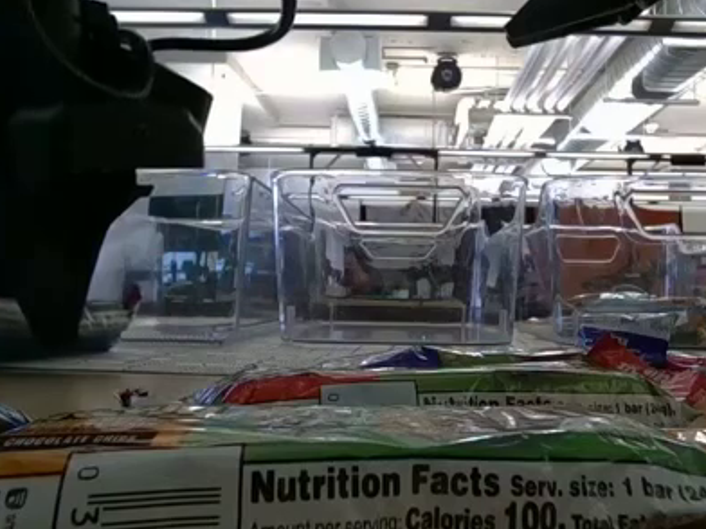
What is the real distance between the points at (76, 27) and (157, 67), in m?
0.037
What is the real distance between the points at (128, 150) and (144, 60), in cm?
9.7
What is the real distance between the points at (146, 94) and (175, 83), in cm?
8.5
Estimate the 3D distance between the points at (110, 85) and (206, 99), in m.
0.051
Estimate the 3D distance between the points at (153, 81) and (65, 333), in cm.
11.7
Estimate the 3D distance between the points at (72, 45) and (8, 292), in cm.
11.5
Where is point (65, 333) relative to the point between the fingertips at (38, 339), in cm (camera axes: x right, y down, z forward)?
2.0, -0.5, -1.5
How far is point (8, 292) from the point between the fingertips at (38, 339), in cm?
2.8
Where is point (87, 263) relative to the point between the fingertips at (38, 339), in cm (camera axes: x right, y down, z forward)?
3.1, -3.4, -1.8
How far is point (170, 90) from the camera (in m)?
0.276
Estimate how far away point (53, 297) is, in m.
0.234
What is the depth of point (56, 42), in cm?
23.1
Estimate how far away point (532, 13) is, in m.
0.374
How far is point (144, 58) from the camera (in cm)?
26.7
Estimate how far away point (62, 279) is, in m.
0.235
